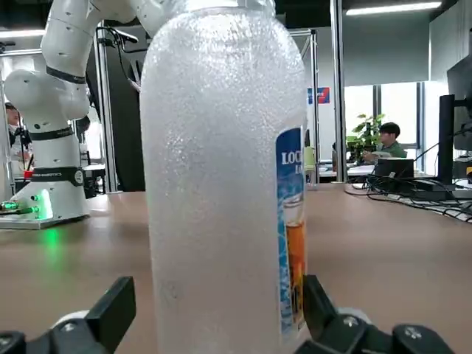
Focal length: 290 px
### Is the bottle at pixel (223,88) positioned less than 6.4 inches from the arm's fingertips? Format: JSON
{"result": true}

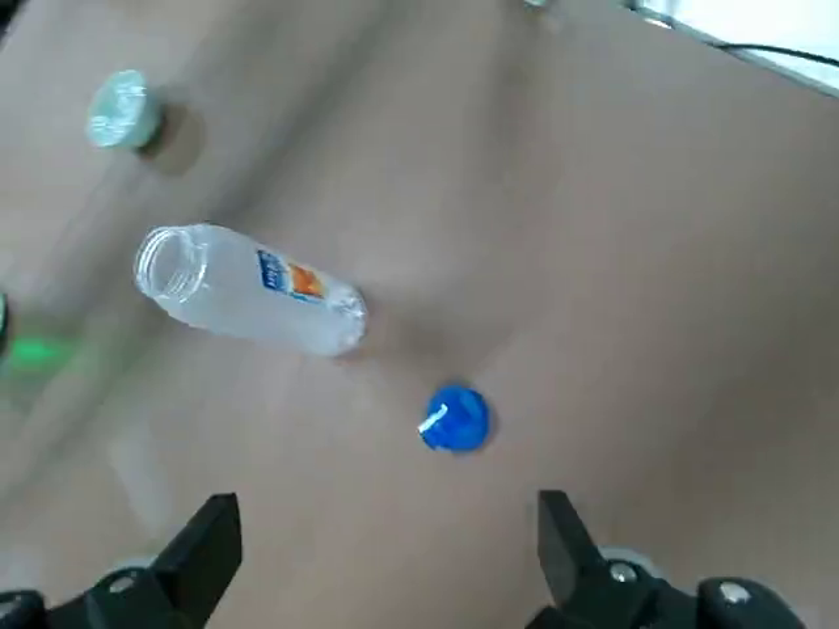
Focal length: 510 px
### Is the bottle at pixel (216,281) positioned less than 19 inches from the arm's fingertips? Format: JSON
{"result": true}

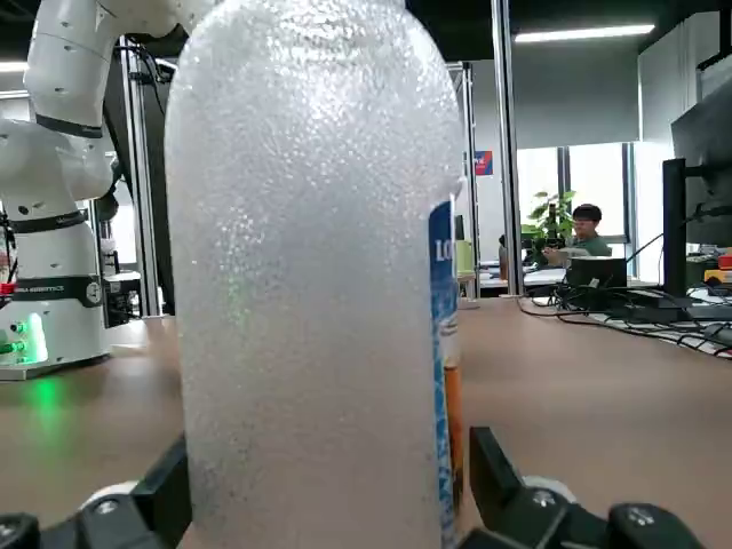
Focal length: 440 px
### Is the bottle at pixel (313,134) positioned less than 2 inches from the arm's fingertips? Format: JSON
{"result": false}

